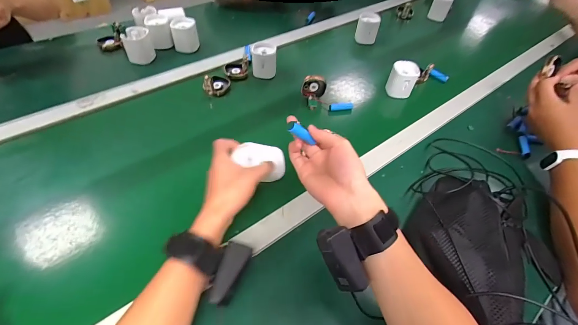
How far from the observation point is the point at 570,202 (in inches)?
19.52

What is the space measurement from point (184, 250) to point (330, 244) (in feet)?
0.522

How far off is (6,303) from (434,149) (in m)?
0.712

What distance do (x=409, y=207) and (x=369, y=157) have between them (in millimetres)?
119

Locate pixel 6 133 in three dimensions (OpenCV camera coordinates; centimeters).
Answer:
(-51.3, -5.4, 54.0)

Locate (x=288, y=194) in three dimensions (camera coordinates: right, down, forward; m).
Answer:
(-0.001, 0.059, 0.536)

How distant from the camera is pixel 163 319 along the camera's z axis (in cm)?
28.6

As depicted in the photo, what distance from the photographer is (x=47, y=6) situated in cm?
75.6

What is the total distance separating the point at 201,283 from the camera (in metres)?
0.322

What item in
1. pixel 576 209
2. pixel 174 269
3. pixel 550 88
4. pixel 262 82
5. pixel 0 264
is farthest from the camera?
pixel 262 82

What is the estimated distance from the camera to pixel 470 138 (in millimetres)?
626

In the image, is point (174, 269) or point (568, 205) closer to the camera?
point (174, 269)

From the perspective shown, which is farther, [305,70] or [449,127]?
[305,70]

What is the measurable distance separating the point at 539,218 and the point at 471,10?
149.6 cm

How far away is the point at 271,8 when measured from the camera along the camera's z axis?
971 millimetres

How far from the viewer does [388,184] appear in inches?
21.08

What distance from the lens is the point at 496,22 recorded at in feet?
6.925

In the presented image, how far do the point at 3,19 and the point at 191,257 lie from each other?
26.06 inches

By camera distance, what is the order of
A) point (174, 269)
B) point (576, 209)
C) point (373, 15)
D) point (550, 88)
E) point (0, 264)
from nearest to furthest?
1. point (174, 269)
2. point (0, 264)
3. point (576, 209)
4. point (550, 88)
5. point (373, 15)

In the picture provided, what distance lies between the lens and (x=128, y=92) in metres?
0.648

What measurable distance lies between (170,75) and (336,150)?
52.4 cm

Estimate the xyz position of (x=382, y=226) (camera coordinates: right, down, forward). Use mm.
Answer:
(99, 67, 313)

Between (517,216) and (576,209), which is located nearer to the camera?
(517,216)
